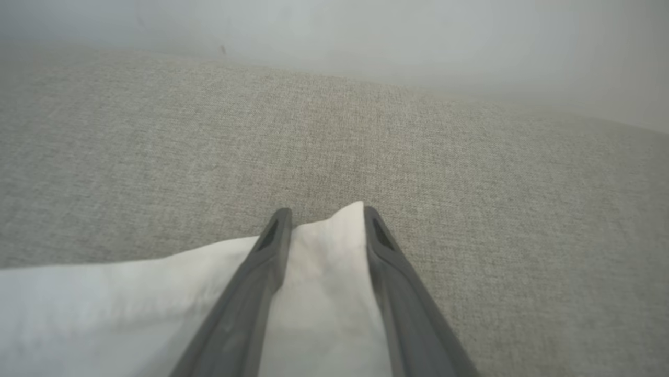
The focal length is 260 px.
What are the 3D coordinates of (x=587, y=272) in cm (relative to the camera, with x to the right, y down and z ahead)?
(9.4, 2.4, 9.1)

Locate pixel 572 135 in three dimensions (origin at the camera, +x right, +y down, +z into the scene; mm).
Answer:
(121, -37, 125)

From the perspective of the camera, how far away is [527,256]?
0.09m

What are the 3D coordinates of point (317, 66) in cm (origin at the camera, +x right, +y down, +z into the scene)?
(-1.9, -16.2, 29.3)

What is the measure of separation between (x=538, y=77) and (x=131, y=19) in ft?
1.46

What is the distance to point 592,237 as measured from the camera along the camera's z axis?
9.8cm

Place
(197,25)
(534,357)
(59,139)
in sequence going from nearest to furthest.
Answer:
(534,357) → (59,139) → (197,25)

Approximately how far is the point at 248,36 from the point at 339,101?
216 millimetres

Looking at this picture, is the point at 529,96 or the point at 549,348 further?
the point at 529,96

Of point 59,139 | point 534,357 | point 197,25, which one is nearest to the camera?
point 534,357

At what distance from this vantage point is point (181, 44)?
0.29 m

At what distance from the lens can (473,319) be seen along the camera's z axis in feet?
0.27

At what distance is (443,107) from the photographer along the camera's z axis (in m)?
0.13

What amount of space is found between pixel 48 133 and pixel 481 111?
206 mm

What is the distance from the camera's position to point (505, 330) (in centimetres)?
8.0

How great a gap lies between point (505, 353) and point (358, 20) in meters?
0.28

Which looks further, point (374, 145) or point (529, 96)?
point (529, 96)

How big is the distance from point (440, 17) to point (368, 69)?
8.4 cm

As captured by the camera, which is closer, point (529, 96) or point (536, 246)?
point (536, 246)

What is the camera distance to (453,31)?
240 mm

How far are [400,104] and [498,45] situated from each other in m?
0.20

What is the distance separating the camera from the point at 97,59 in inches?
5.47

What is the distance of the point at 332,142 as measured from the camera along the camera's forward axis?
0.381ft
